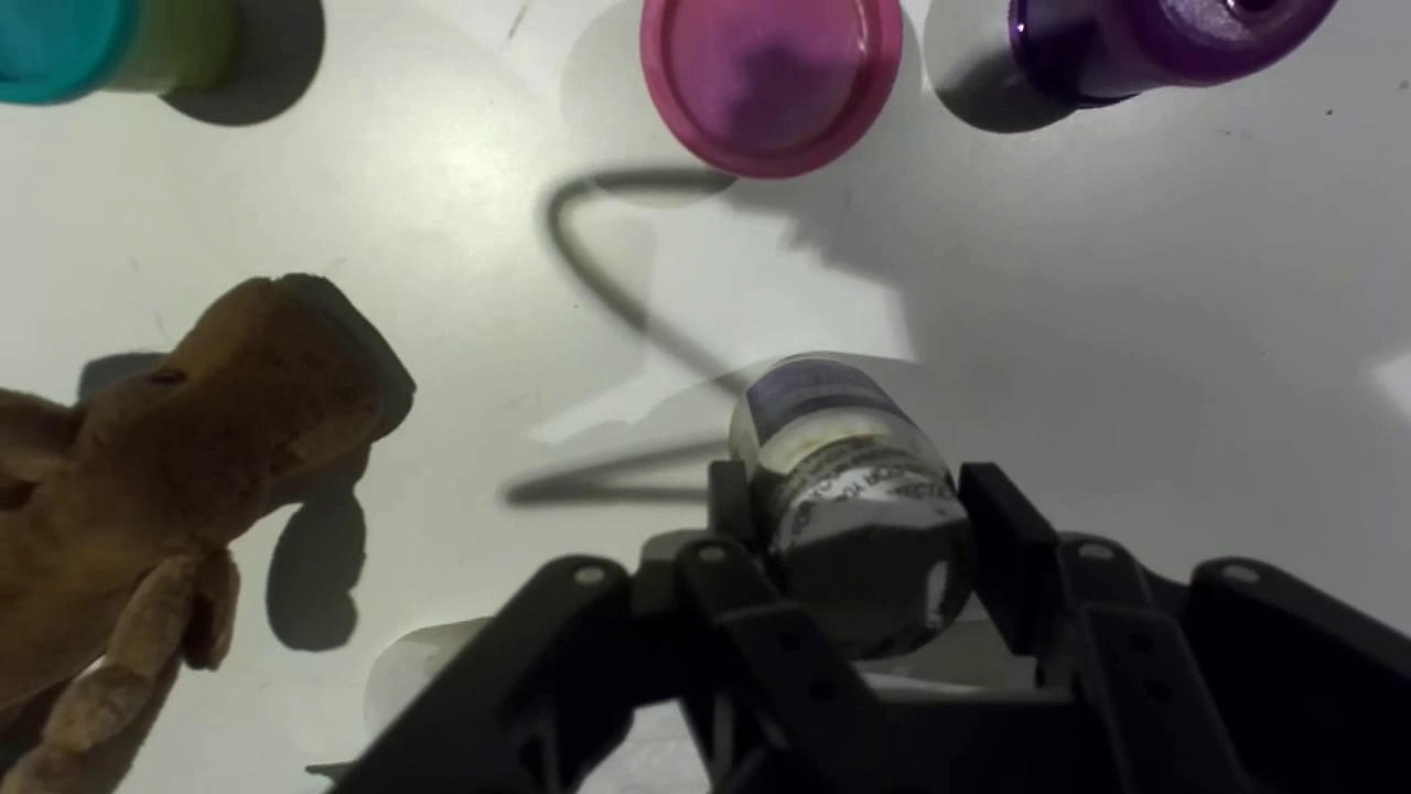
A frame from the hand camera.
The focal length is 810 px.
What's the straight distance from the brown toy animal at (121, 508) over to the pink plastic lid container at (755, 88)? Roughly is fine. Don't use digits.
one hundred sixty-four millimetres
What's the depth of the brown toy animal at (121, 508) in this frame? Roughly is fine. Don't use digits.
one hundred seventy-eight millimetres
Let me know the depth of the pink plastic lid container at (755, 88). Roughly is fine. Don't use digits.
one hundred sixty-two millimetres
